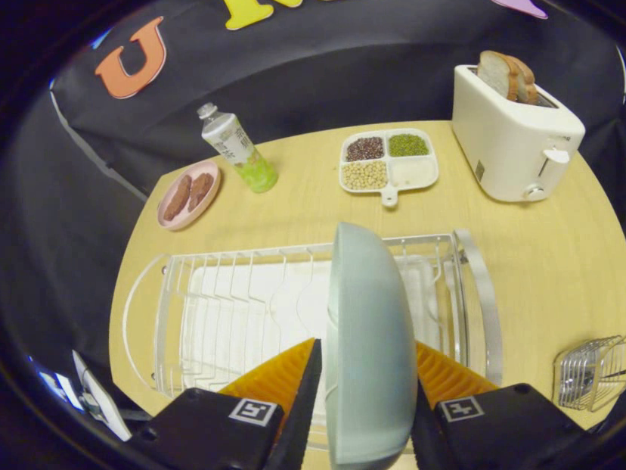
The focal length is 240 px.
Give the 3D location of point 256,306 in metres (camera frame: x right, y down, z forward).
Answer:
(-0.084, 0.116, 0.331)

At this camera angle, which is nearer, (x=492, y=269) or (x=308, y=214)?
(x=492, y=269)

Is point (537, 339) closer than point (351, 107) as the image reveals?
Yes

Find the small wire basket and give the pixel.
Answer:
[594, 372]

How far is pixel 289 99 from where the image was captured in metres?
0.502

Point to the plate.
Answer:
[369, 346]

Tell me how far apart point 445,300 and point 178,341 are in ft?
1.437

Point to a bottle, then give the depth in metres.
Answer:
(239, 149), 0.362 metres

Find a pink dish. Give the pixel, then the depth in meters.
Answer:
(190, 194), 0.555 meters

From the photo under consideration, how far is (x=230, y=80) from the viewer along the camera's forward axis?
17.40 inches

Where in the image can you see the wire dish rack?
(228, 308)

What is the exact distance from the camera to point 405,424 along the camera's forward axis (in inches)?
2.23

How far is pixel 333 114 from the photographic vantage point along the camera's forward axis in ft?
1.758

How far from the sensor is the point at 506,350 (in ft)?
0.602

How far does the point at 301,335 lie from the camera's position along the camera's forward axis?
11.12 inches

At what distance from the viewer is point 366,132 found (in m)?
0.479

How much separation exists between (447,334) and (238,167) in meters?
0.428

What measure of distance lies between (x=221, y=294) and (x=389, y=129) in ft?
1.682

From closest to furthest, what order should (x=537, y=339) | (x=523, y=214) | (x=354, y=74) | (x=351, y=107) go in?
(x=537, y=339), (x=523, y=214), (x=354, y=74), (x=351, y=107)

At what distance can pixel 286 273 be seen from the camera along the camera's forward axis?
34.3 centimetres

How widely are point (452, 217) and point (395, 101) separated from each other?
0.372 m

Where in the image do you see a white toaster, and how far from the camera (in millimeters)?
(516, 142), 181 millimeters

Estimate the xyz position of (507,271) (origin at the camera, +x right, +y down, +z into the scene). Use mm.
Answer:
(251, 53, 240)
